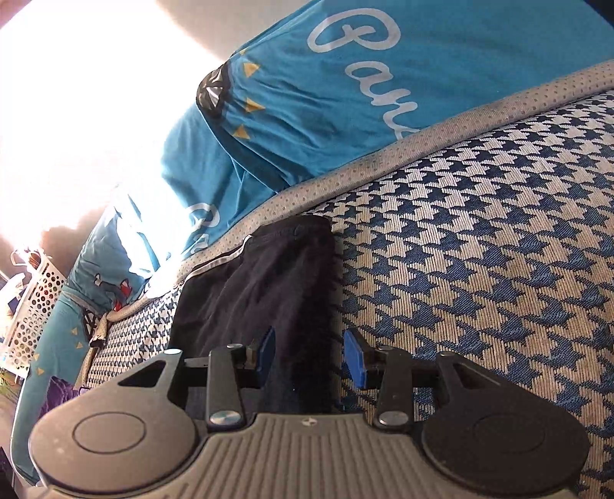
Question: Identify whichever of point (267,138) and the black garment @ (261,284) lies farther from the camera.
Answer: point (267,138)

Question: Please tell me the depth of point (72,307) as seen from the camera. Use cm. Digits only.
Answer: 58.5

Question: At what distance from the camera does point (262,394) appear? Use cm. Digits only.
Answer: 16.8

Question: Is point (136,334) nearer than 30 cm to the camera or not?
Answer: nope

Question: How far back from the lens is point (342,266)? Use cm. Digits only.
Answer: 21.4

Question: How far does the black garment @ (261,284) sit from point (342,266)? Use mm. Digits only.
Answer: 63

